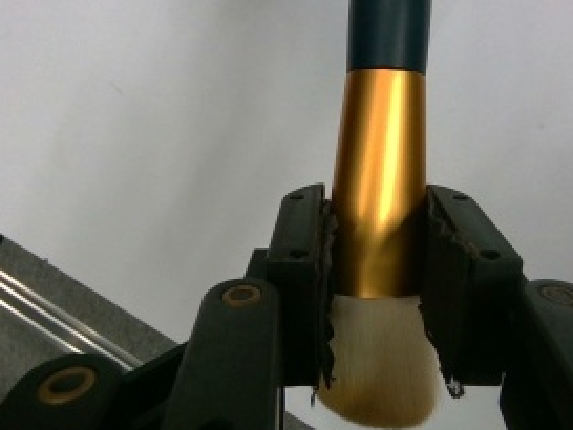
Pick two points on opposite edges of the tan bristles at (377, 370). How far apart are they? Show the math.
Physical span: about 2.6 cm
Edges: (377, 298), (377, 426)
Apparent span = 426 - 298 = 128 px
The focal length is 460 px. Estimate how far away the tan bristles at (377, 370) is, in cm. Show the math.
Depth = focal length * physical span / apparent span = 460 * 2.6 / 128 = 9.3 cm
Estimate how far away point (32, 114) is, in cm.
26.0
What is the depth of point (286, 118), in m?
0.24
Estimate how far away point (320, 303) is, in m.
0.08
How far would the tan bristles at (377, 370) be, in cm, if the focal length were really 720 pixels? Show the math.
Depth = focal length * physical span / apparent span = 720 * 2.6 / 128 = 14.6 cm
